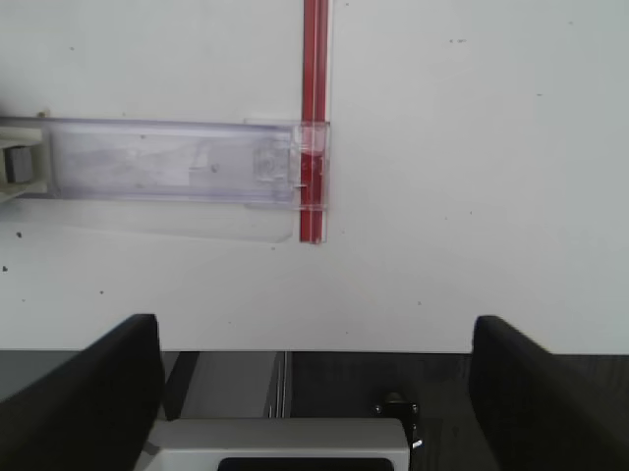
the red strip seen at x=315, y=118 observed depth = 8.1 inches
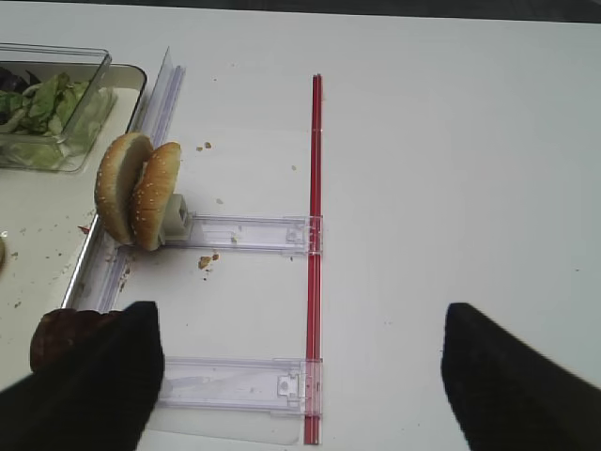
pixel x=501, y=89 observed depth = 21.6 inches
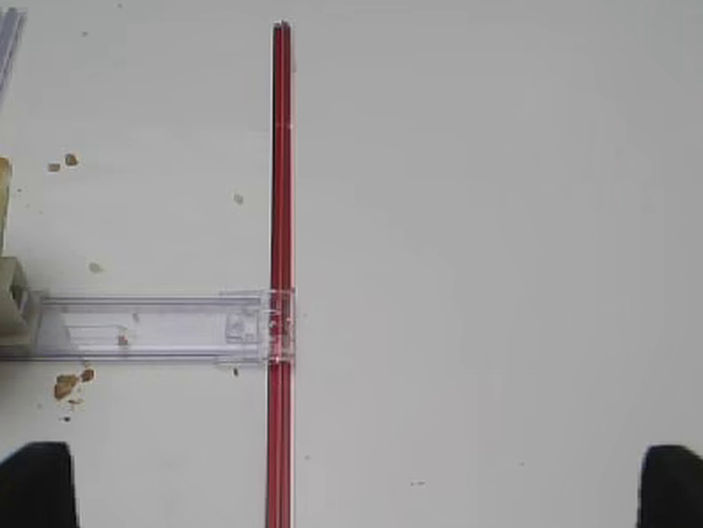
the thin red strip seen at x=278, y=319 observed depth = 16.4 inches
